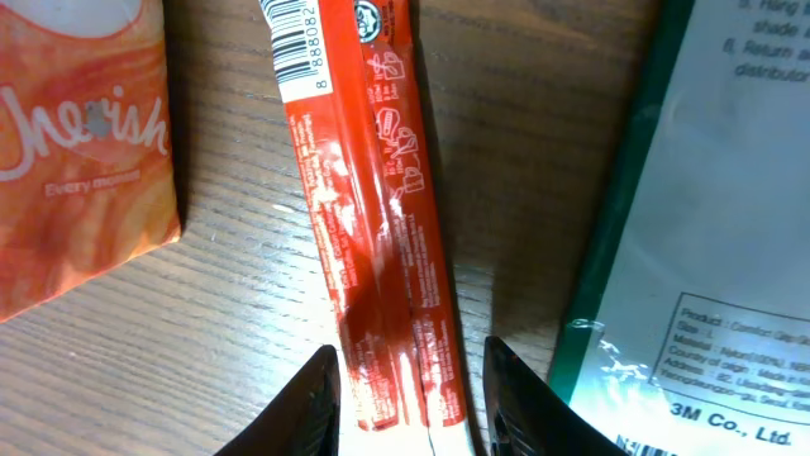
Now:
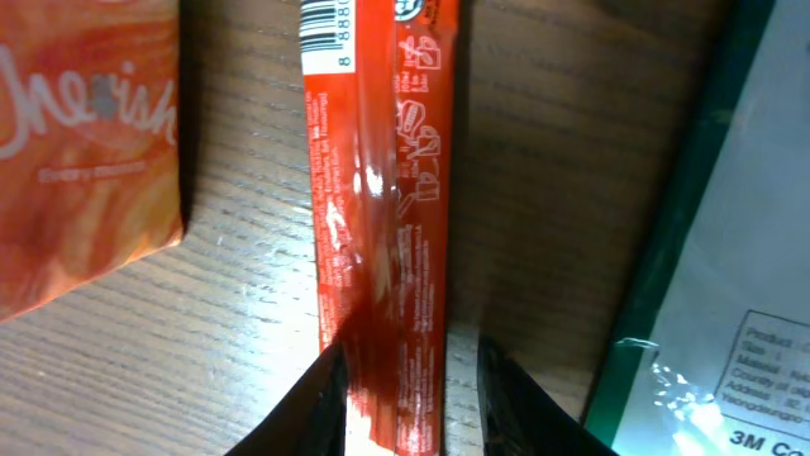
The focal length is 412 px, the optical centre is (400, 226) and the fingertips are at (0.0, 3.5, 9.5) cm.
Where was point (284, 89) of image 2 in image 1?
[259, 100]
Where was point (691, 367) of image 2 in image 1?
[633, 344]
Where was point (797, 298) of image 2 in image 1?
[725, 281]
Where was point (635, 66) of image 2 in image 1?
[576, 66]
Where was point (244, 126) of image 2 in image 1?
[228, 134]
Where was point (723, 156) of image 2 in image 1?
[652, 151]
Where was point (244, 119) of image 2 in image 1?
[227, 128]
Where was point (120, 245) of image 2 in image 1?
[121, 244]
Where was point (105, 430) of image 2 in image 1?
[128, 402]
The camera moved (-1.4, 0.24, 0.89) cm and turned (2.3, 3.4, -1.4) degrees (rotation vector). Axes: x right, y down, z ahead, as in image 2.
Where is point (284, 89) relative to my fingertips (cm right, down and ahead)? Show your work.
In image 1: (259, 100)
Lens distortion: small
With the camera's turn undone = (259, 100) rotated by (-2.3, -3.4, 1.4) degrees = (236, 112)
Disparity in x = 236 - 284 = -48 px
Pixels from centre = 236 - 400 = -164 px
Depth = (focal length * move right - pixels from centre * move ahead) / disparity = (412 * (-1.4) - (-164) * 0.89) / (-48) = (-576.8 - (-145.96)) / (-48) = -430.84 / (-48) = 9.0 cm
Right of the camera = (x - centre x) * depth / focal length = (284 - 400) * 9.0 / 412 = -2.5 cm
Down from the camera = (y - centre y) * depth / focal length = (89 - 226) * 9.0 / 412 = -3.0 cm
Offset = (right, down, depth) - fingertips = (-2.5, -3.0, 9.0) - (0.0, 3.5, 9.5) = (-2.5, -6.5, -0.5) cm
Would the fingertips close on that exact spot? no
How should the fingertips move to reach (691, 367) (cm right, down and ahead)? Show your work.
In image 1: (633, 344)
Lens distortion: small
With the camera's turn undone = (633, 344) rotated by (-2.3, -3.4, 1.4) degrees = (601, 363)
Disparity in x = 601 - 691 = -90 px
Pixels from centre = 601 - 400 = 201 px
Depth = (focal length * move right - pixels from centre * move ahead) / disparity = (412 * (-1.4) - 201 * 0.89) / (-90) = (-576.8 - 178.89) / (-90) = -755.69 / (-90) = 8.4 cm
Right of the camera = (x - centre x) * depth / focal length = (691 - 400) * 8.4 / 412 = 5.9 cm
Down from the camera = (y - centre y) * depth / focal length = (367 - 226) * 8.4 / 412 = 2.9 cm
Offset = (right, down, depth) - fingertips = (5.9, 2.9, 8.4) - (0.0, 3.5, 9.5) = (5.9, -0.6, -1.1) cm
Would the fingertips close on that exact spot? no
